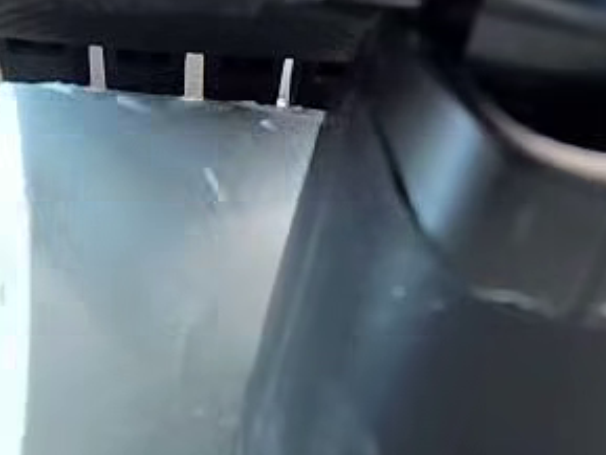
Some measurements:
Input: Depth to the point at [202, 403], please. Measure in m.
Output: 0.080 metres
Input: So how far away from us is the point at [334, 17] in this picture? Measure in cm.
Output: 6.3 centimetres
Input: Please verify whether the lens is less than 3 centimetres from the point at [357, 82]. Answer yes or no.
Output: no
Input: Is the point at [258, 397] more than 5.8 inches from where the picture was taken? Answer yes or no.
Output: no
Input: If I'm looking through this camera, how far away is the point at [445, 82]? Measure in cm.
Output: 5.1 centimetres
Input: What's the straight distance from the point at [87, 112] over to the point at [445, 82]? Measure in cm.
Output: 5.3 centimetres
